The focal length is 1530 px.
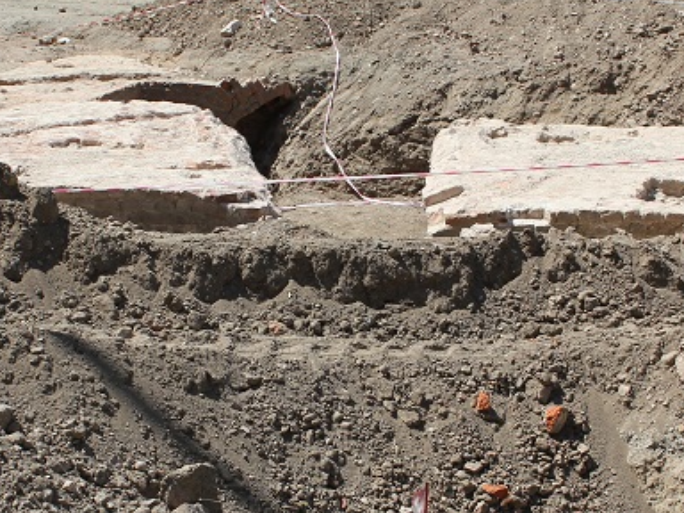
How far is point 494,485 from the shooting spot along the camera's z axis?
6.43 metres

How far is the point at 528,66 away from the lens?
1133 cm

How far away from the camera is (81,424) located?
19.2ft

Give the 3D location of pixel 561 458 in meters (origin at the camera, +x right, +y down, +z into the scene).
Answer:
(0.96, 0.88, 6.63)

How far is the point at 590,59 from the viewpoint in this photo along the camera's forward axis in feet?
36.5

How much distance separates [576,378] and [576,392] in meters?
0.08

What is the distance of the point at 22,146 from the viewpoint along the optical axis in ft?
32.3

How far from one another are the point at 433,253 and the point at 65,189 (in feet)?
7.91

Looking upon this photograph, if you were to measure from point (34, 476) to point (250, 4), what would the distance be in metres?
9.68

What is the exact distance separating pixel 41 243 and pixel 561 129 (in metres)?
3.95

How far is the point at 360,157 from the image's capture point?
36.9 ft

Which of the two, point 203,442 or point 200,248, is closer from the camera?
point 203,442

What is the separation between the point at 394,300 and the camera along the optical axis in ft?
24.5

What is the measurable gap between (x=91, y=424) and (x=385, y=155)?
558cm

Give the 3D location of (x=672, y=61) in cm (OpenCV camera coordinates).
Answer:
(230, -136, 1073)

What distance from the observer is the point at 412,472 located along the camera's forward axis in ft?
21.0

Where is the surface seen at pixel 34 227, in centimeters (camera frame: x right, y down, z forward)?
(-147, -14, 728)

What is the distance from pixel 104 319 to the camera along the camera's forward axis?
6.93m

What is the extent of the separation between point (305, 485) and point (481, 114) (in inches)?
215
